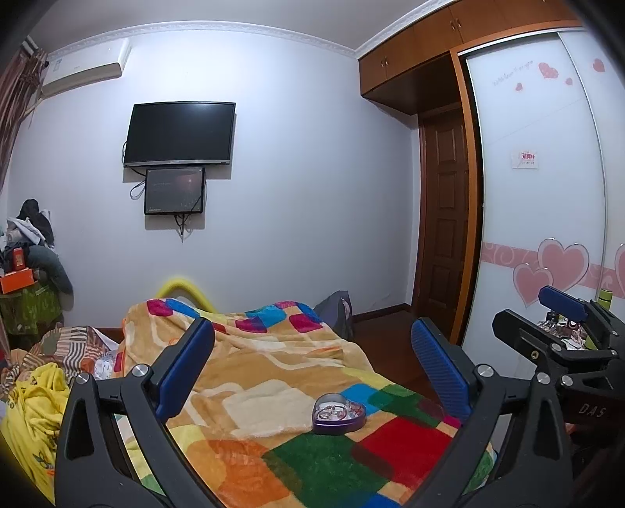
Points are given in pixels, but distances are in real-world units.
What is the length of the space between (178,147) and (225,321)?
1.093m

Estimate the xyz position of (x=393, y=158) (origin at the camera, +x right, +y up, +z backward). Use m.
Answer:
(0.748, 0.868, -2.013)

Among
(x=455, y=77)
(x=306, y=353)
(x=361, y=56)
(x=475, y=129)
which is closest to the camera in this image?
(x=306, y=353)

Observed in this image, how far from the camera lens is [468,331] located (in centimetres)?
109.6

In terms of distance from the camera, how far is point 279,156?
1579 mm

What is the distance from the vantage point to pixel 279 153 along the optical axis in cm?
157.6

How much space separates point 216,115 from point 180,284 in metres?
1.118

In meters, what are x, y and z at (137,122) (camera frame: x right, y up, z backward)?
(-1.112, 0.823, -1.053)

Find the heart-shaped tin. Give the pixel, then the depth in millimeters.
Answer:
(338, 413), 370 millimeters

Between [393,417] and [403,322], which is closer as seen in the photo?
[393,417]

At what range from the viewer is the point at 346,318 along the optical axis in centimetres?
165.8

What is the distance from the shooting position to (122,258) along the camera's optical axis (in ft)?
3.966

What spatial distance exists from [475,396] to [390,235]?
84.88 inches

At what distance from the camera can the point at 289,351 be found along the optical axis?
0.745 metres

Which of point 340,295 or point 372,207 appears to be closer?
point 340,295

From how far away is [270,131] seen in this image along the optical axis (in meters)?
1.522

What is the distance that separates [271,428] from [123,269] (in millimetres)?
1477

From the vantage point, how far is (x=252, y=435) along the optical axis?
31.9 cm
